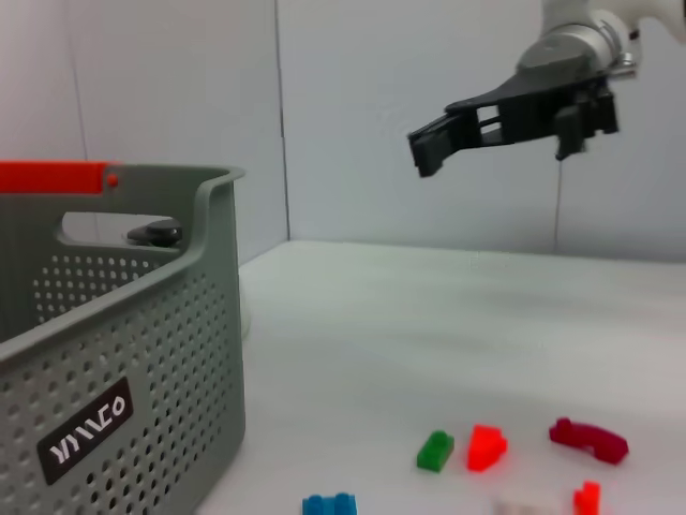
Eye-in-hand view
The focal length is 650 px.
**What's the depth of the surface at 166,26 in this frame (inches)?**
approx. 27.7 in

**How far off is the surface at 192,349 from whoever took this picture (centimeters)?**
approx. 37.6 cm

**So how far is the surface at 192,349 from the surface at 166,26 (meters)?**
approx. 0.456 m

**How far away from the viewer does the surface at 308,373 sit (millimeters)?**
approx. 565 mm

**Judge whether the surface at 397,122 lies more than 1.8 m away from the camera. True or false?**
false

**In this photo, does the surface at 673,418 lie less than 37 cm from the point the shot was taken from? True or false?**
false

